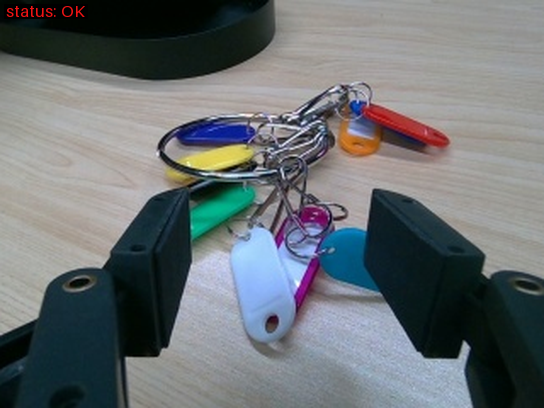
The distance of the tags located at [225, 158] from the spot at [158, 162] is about 4.0 cm.
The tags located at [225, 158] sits 19.1 cm from the camera.
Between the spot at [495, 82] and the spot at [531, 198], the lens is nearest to the spot at [531, 198].
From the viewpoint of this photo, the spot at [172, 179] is 19.2 cm away.
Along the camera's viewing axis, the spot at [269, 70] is 26.8 cm out.
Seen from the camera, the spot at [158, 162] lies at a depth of 20.3 cm.
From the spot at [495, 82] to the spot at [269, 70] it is 14.7 cm.
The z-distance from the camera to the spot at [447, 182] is 18.2 cm.
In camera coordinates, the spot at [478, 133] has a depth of 20.7 cm.
